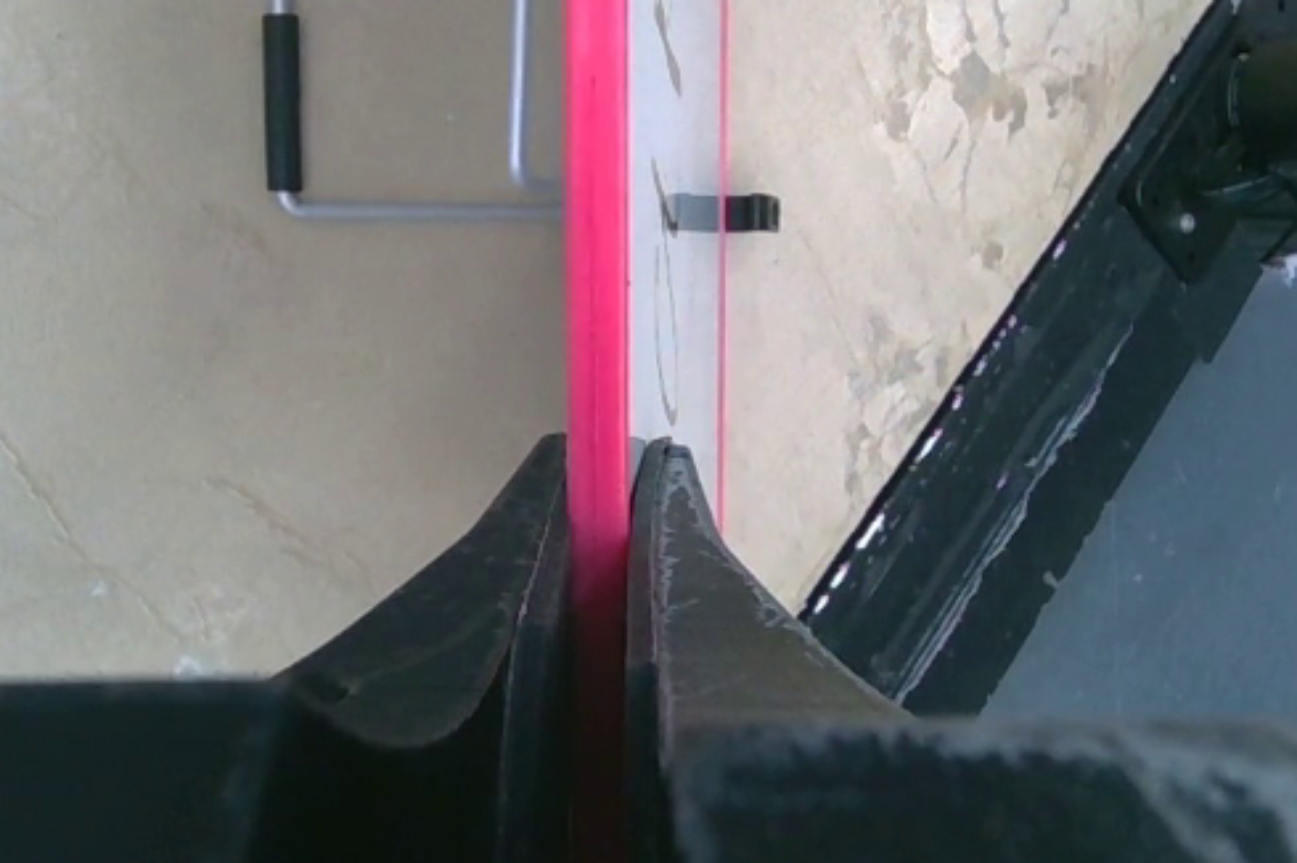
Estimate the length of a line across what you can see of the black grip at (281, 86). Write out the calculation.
Physical size ≈ 5.2 cm
Edge pixels: (280, 14), (284, 191)
Apparent size = sqrt((284 - 280)^2 + (191 - 14)^2) = 177 px
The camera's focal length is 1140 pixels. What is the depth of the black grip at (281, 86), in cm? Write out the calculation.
Distance from the camera = focal length * physical size / apparent size = 1140 * 5.2 / 177 = 33.5 cm
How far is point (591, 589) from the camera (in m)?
0.106
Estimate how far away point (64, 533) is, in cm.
31.8
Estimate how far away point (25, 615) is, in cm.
31.4
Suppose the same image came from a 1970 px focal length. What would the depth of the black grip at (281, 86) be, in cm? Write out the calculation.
Distance from the camera = focal length * physical size / apparent size = 1970 * 5.2 / 177 = 57.9 cm
